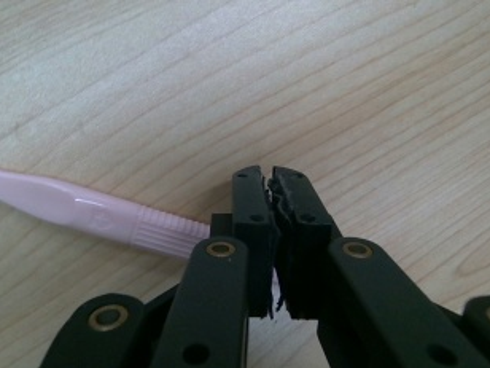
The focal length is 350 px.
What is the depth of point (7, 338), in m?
0.103
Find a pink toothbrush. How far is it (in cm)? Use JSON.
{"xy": [66, 204], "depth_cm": 10.2}
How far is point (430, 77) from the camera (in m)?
0.123
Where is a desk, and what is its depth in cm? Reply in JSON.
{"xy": [411, 96], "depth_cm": 12.2}
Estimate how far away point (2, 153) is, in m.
0.098
